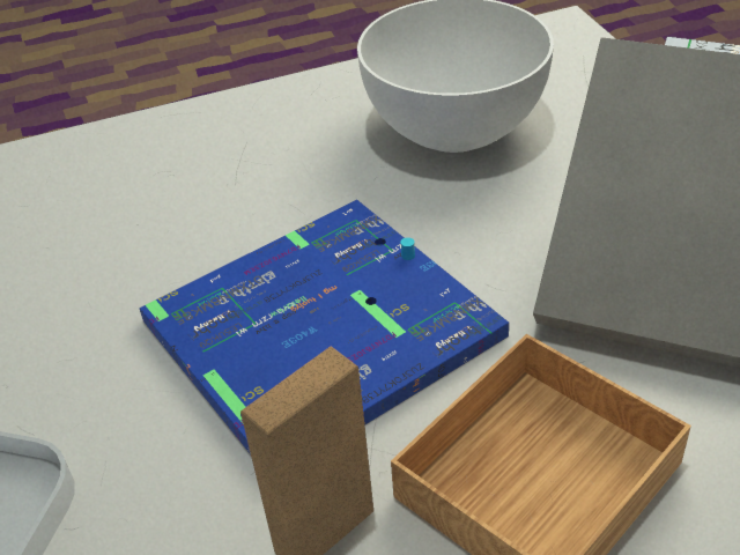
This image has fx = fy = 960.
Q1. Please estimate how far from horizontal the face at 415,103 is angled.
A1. 87°

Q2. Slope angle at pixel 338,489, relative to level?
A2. 90°

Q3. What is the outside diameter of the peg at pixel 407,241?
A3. 1.1 cm

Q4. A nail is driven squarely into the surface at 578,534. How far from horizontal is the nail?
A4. 90°

